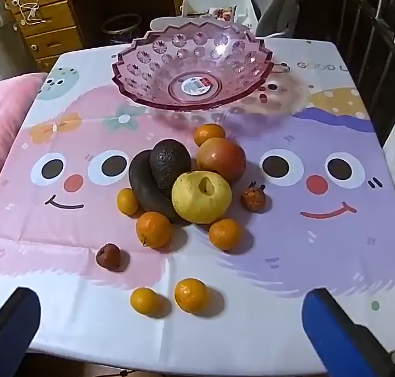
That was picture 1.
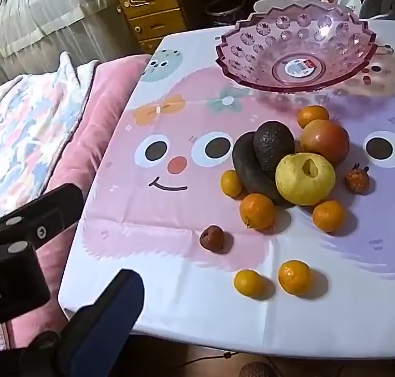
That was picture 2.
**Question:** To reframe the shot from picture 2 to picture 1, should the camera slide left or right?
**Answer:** right

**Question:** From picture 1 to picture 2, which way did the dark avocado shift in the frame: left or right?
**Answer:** right

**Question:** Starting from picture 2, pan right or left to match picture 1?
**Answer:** right

